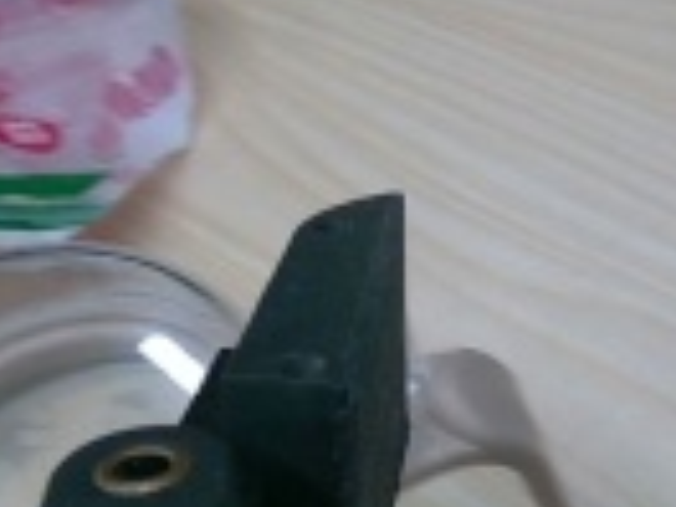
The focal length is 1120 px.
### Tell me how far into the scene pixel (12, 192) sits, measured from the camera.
Depth: 29.1 cm.

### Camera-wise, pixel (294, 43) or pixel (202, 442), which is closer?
Pixel (202, 442), it seems.

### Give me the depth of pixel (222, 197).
32.2 cm from the camera.

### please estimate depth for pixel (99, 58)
That's 34.1 cm.

